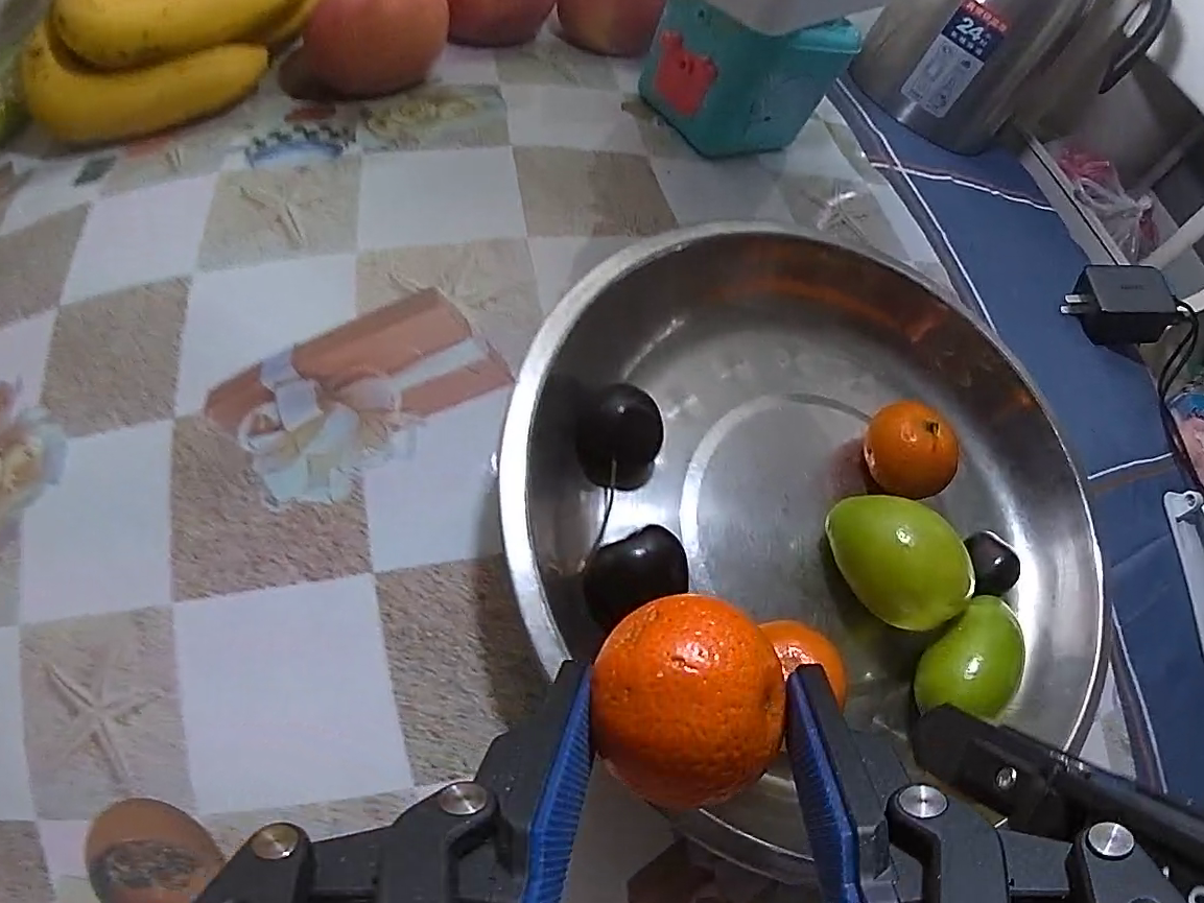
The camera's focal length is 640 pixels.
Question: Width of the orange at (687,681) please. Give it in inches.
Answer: 1.3 in

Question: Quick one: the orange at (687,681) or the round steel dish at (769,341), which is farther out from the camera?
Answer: The round steel dish

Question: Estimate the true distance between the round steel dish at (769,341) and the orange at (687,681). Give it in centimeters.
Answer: 17.7 cm

